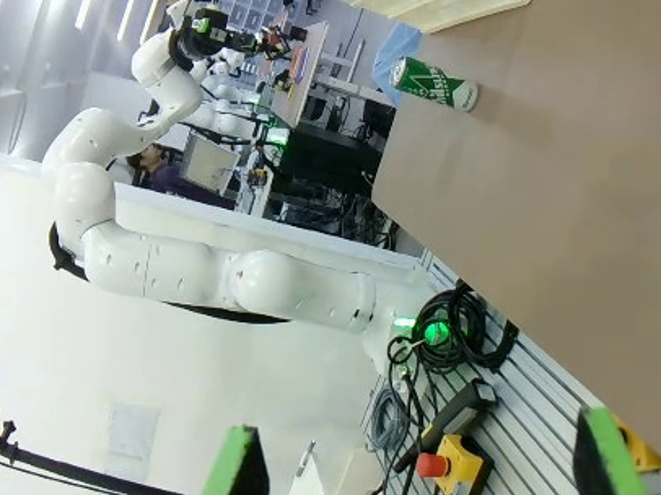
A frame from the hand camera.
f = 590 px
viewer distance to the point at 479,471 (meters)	0.798
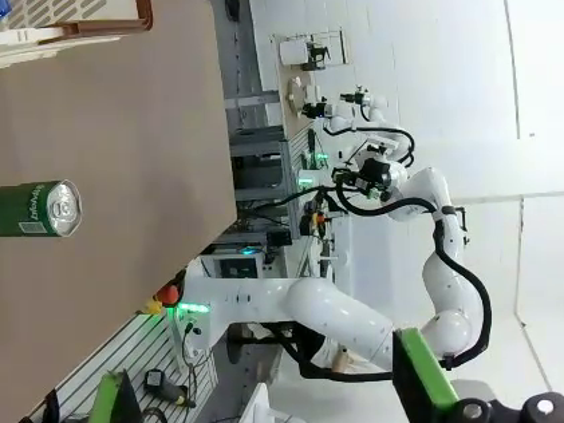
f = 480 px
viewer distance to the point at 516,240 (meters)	4.420
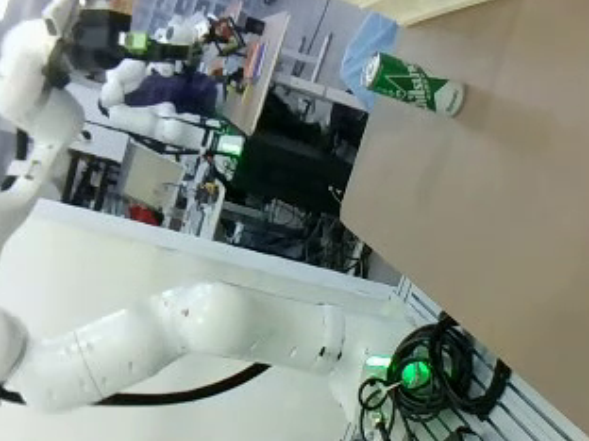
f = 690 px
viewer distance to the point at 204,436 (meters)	1.385
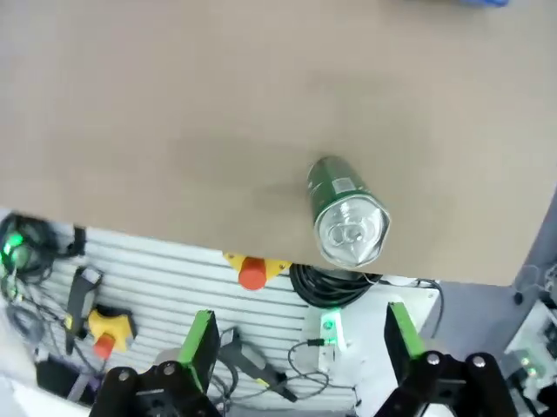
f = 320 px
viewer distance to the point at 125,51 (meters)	0.279
